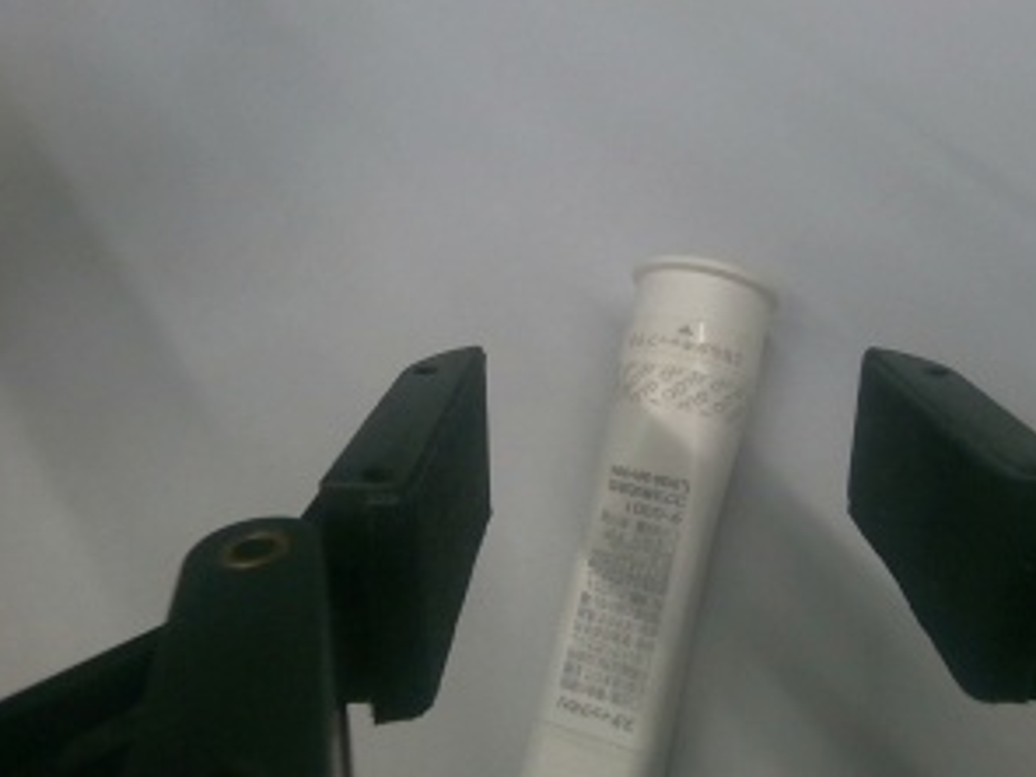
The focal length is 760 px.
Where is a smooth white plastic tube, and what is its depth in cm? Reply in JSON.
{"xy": [659, 530], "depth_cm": 11.9}
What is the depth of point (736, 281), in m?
0.128
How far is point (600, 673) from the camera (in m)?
0.116
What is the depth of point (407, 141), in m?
0.184
